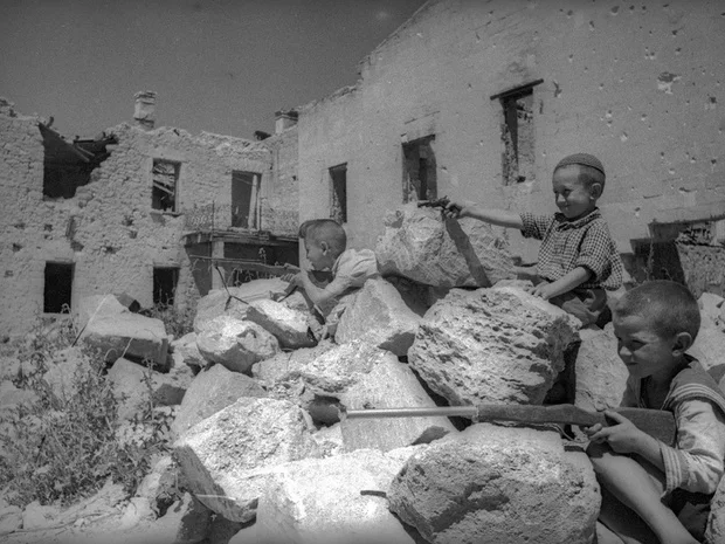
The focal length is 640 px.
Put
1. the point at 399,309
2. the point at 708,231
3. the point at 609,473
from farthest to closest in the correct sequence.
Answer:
1. the point at 708,231
2. the point at 399,309
3. the point at 609,473

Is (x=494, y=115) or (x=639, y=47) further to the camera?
(x=494, y=115)

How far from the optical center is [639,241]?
773cm

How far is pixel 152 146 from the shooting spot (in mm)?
15924

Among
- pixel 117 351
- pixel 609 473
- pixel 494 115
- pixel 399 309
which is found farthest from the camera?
pixel 494 115

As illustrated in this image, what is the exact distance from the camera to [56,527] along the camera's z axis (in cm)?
318

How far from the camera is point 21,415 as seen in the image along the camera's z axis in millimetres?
4327

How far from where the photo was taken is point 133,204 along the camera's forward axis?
50.5 feet

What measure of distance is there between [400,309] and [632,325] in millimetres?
1330

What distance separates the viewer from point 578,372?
282 cm

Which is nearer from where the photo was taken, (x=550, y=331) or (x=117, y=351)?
(x=550, y=331)

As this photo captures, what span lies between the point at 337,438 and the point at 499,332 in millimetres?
948

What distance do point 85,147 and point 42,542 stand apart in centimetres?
1398

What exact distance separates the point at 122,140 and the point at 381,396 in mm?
14333

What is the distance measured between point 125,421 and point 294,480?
2175 mm

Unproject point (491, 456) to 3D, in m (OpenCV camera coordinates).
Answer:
(0.39, 0.56, 1.93)

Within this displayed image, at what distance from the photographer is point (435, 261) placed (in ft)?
10.5

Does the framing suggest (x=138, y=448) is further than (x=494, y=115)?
No

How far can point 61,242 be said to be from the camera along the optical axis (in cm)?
1428

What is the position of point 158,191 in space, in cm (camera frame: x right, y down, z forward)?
(-592, -234, 1866)

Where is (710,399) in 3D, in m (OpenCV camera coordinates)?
(1.14, 0.42, 2.06)

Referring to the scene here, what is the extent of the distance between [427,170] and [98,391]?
9108 mm

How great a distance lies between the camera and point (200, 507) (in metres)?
2.69
